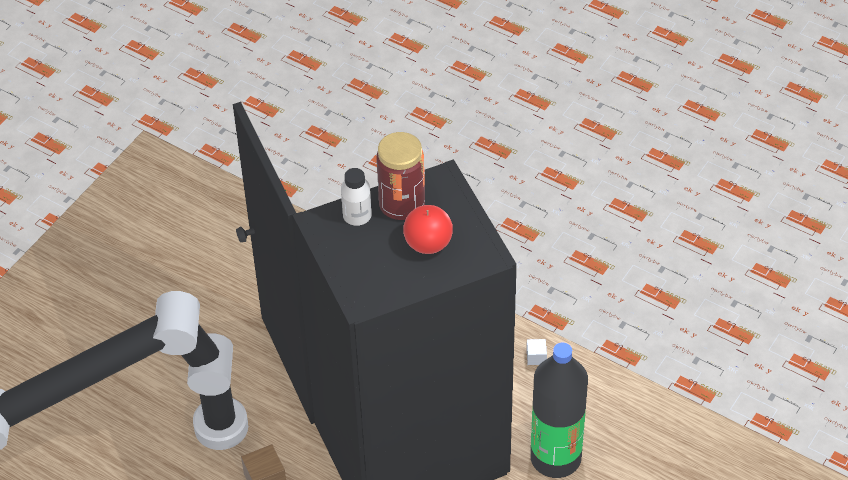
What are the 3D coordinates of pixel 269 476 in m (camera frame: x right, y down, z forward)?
(-0.258, 0.395, 3.303)

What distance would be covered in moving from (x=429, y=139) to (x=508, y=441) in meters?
1.799

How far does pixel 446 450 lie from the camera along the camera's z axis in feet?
10.564

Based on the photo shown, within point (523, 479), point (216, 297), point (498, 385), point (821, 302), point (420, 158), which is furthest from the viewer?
point (821, 302)

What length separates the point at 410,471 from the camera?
3221 millimetres

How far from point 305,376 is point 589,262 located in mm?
1540

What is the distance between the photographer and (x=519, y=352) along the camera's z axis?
3.521 meters

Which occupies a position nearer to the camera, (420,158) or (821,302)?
(420,158)

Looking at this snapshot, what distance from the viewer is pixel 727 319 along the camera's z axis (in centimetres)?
461.6

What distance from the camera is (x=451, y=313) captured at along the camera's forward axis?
9.634 ft

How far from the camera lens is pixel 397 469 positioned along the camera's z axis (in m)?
3.199

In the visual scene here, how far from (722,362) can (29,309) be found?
1.696 meters

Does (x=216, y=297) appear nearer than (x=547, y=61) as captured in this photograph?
Yes

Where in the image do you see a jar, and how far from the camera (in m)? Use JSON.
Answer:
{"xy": [400, 174], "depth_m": 2.887}

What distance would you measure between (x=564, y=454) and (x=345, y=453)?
0.368 meters

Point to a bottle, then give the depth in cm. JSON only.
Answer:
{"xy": [558, 413], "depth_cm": 320.3}

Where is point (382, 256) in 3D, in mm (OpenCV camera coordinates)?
(-62, 24, 2933)

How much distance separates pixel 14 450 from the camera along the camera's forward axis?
3.410 m

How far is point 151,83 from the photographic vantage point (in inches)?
201.66
